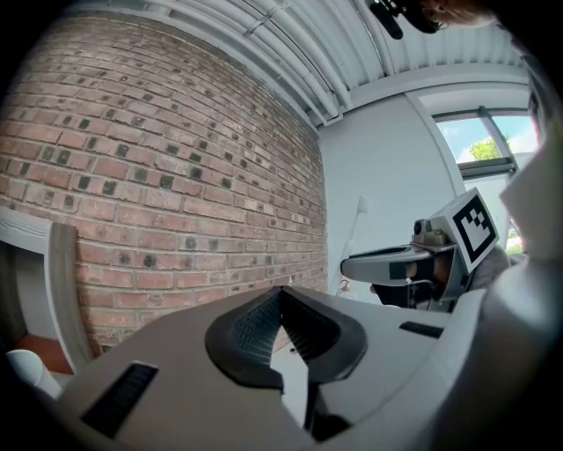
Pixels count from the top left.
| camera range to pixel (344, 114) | 123.2 cm |
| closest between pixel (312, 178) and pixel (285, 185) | pixel (285, 185) |
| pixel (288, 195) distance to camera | 77.1 cm |
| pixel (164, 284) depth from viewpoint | 29.1 cm |
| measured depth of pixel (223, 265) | 44.0 cm |
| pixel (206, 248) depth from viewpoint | 40.3 cm |
